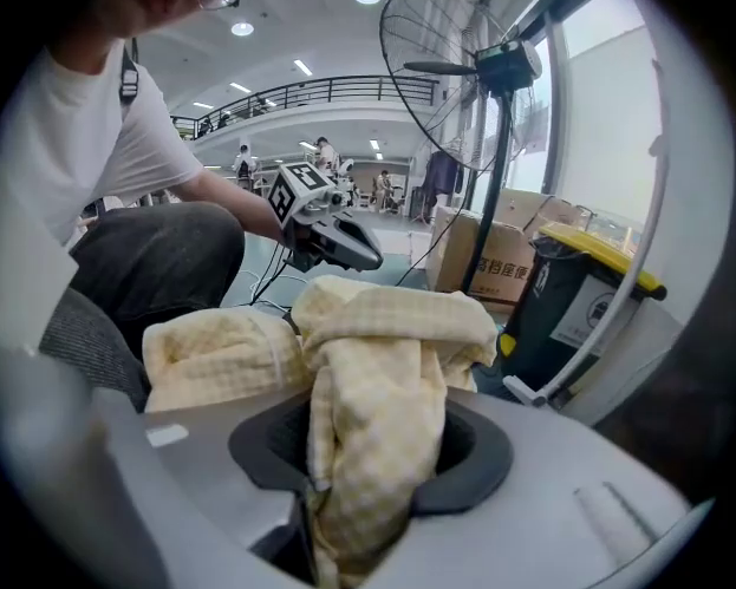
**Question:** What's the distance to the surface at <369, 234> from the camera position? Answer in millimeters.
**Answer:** Approx. 259 millimeters

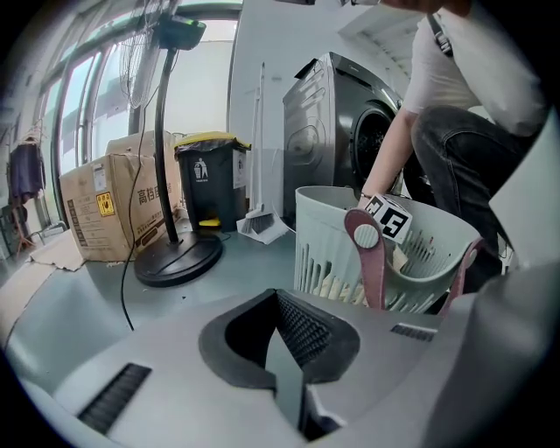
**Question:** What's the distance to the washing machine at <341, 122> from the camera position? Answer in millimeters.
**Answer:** Approx. 368 millimeters

